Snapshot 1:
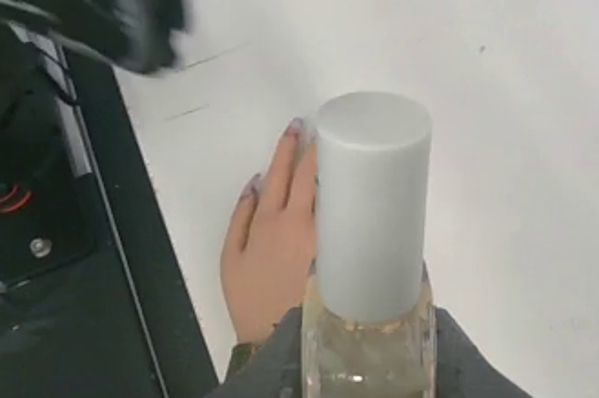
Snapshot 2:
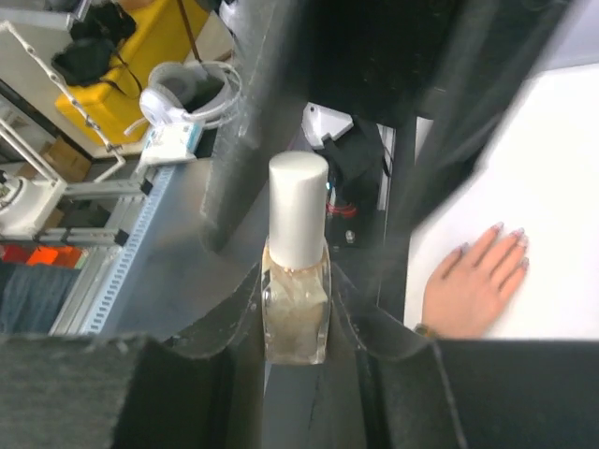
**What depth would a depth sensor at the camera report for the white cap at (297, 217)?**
9.9 cm

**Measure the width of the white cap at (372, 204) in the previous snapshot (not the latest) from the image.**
1.5 cm

